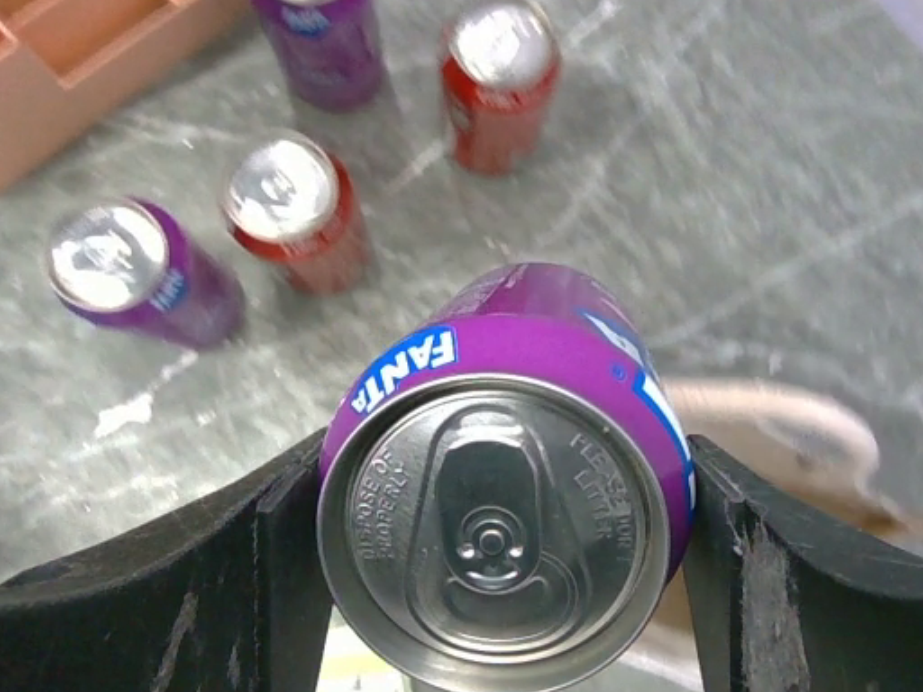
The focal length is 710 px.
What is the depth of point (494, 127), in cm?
39.1
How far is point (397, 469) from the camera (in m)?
0.109
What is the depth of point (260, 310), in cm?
44.3
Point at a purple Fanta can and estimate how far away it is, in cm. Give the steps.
Pixel: (127, 271)
Endpoints: (133, 330), (163, 209)
Size in pixels = √((163 - 133)² + (330 - 209)²) = 125 px
Real size ≈ 6.0 cm
Distance from the camera = focal length · real size / size in pixels = 710 · 6.0 / 125 = 34.1 cm
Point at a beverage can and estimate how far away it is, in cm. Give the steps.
Pixel: (500, 47)
Endpoints: (442, 83), (556, 83)
Size in pixels = 556 - 442 = 114 px
Real size ≈ 6.0 cm
Distance from the camera = focal length · real size / size in pixels = 710 · 6.0 / 114 = 37.4 cm
